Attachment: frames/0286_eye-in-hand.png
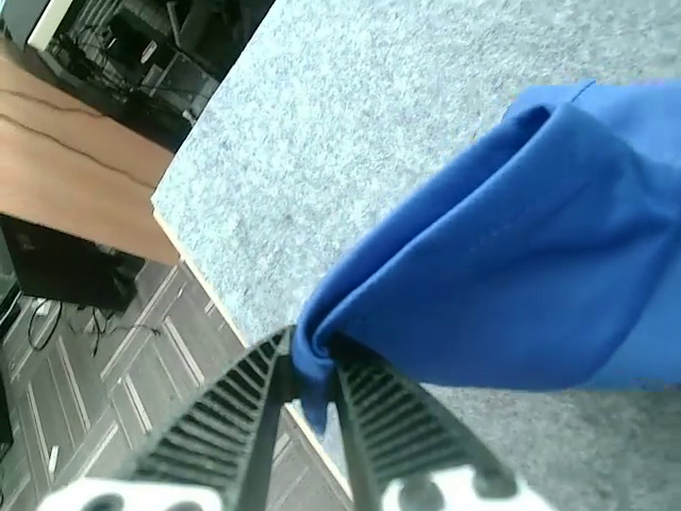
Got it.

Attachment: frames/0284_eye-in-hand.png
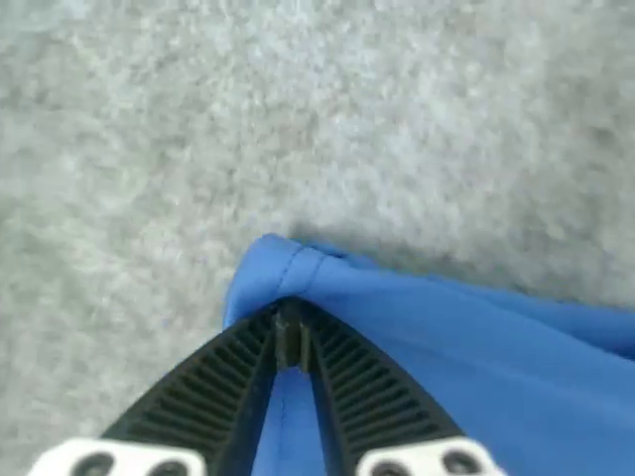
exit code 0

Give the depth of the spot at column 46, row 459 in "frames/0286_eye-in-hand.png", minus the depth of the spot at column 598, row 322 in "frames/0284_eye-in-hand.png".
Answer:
5.3 feet
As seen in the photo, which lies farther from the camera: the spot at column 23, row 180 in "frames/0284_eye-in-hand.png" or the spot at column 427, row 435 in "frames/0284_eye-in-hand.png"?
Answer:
the spot at column 23, row 180 in "frames/0284_eye-in-hand.png"
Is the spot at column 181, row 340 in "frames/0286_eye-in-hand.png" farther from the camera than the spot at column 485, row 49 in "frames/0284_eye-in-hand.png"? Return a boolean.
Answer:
true
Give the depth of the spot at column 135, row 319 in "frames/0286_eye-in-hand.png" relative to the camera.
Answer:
5.5 feet
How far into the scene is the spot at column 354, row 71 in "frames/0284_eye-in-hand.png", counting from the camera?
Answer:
0.4 feet
